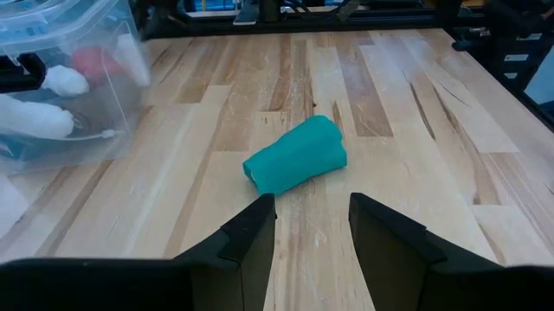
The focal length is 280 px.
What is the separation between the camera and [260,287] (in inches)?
3.12

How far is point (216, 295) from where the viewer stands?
4.6cm

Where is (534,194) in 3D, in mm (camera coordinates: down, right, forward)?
(36, 261, 284)

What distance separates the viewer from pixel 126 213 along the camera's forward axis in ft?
0.96

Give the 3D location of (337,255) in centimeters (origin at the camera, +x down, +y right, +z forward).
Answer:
(8.5, 5.1, 24.7)

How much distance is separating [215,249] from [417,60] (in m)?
0.57

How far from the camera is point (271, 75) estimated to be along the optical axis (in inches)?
20.02

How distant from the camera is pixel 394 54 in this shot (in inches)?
21.65

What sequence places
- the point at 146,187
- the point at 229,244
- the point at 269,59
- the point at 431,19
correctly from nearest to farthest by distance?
the point at 229,244, the point at 146,187, the point at 269,59, the point at 431,19

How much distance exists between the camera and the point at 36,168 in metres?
0.35

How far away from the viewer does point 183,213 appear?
0.29 metres

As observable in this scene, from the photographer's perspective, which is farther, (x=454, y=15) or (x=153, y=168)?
(x=454, y=15)

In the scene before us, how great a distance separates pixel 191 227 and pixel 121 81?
24.8cm

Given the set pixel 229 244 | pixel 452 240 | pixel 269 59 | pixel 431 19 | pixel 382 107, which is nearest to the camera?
pixel 229 244

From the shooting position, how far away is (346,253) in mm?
248

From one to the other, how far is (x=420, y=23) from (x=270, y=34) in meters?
0.35

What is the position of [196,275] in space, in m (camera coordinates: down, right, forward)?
(0.016, -0.012, 0.039)

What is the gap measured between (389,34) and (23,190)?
28.00 inches

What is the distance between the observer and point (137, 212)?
0.962ft

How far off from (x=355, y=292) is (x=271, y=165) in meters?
0.14

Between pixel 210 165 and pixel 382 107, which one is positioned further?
pixel 382 107

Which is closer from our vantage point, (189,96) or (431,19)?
(189,96)

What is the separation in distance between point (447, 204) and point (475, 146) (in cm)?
11.2
